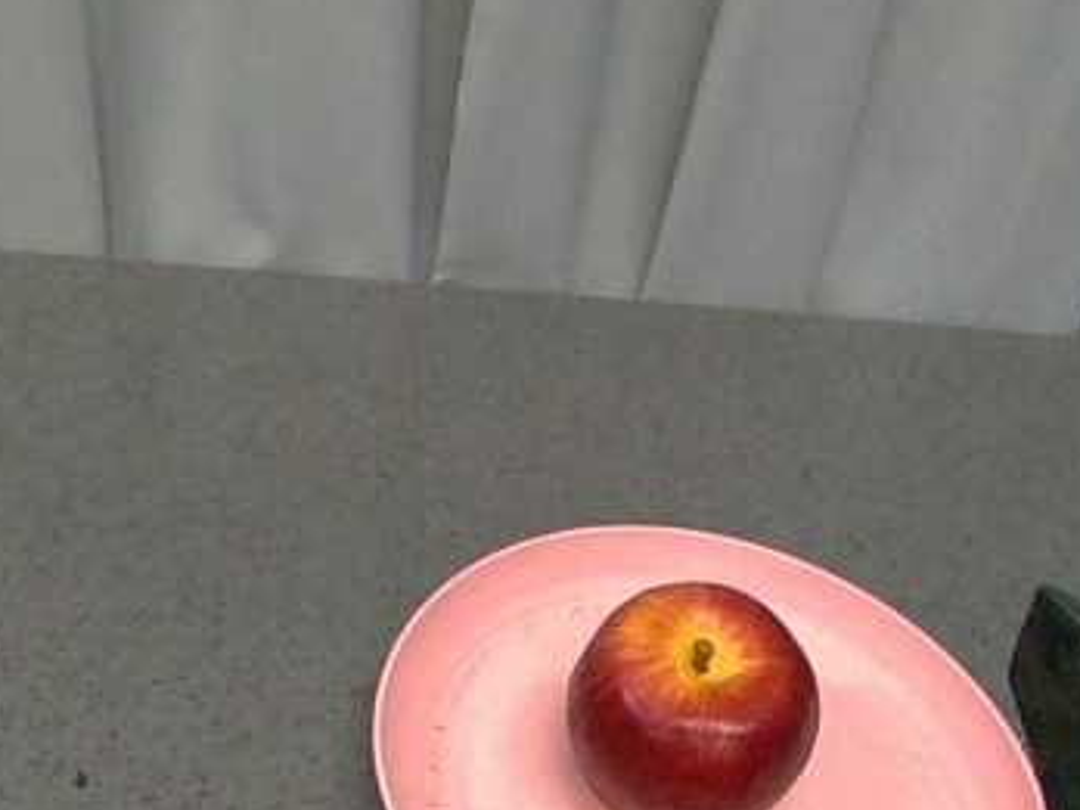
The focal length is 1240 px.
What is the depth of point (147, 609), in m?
0.500
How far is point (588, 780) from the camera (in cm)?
40.7
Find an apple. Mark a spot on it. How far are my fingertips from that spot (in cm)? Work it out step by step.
Where the fingertips would meet: pixel (499, 622), depth ≈ 10.2 cm
Apple: pixel (690, 687), depth ≈ 38.4 cm
Forward = object depth - fingertip depth = 38.4 - 10.2 = 28.2 cm
Right of the fingertips ≈ 8.8 cm
Down from the fingertips ≈ 7.2 cm
Total distance = √(forward² + right² + down²) = √(28.2² + 8.8² + 7.2²) = 30.4 cm
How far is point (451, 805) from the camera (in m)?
0.414
